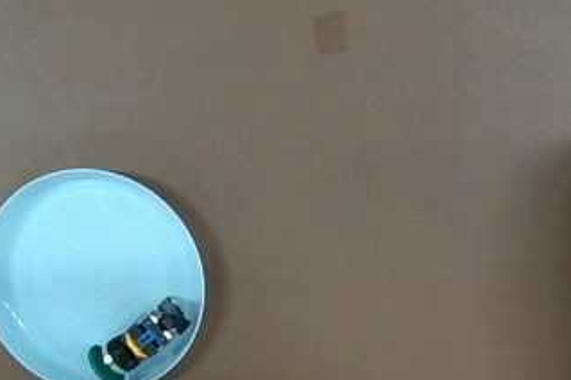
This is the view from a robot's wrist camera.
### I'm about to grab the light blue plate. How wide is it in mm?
184 mm

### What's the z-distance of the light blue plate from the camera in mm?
565 mm

